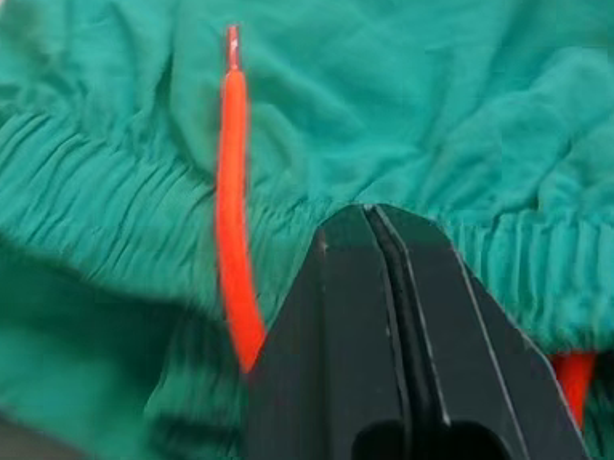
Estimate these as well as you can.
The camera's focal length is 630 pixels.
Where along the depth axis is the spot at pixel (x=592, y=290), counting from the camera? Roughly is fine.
Approx. 9 centimeters
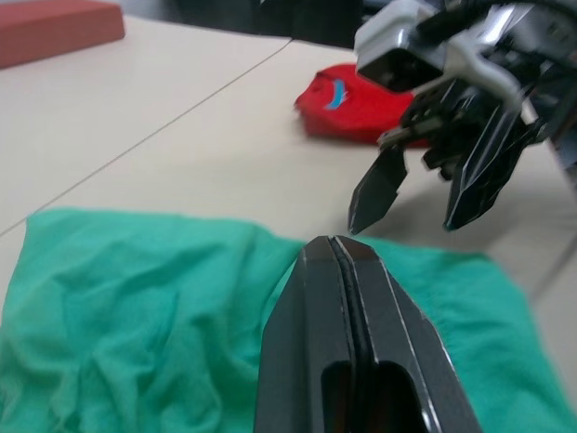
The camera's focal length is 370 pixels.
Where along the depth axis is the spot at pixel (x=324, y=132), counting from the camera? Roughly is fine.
Approx. 38 centimeters
